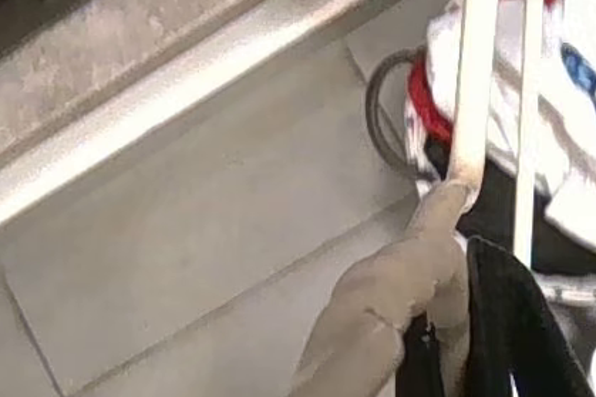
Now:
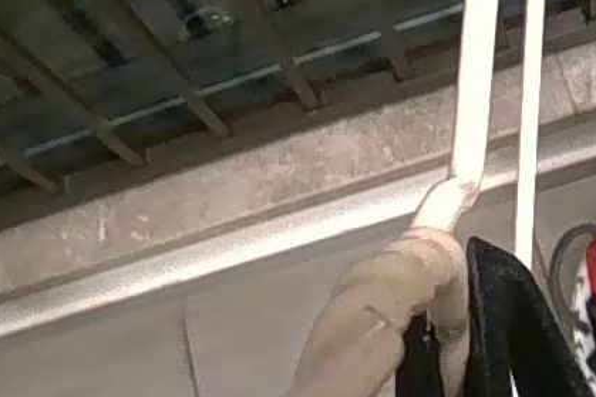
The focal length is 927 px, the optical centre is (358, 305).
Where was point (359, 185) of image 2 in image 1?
[133, 74]
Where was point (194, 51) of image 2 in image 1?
out of view
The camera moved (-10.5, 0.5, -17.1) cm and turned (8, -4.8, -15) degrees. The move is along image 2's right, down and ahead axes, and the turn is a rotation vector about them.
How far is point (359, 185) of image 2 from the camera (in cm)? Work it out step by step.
Match in image 1: (133, 74)
Lens distortion: small
With the camera's turn undone = (133, 74) rotated by (-8, 4.8, 15) degrees = (266, 171)
Parallax in x = 266 − 359 = -93 px
Pixels from centre = 266 − 358 = -92 px
Depth = (focal length × move right − pixels from centre × move ahead) / parallax = (927 × (-10.5) − (-92) × (-17.1)) / (-93) = (-9733.5 − 1573.2) / (-93) = -11306.7 / (-93) = 121.6 cm
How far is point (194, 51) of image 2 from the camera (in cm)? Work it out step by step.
Match in image 1: out of view, so can't triangulate
Estimated depth ≈ 114.3 cm
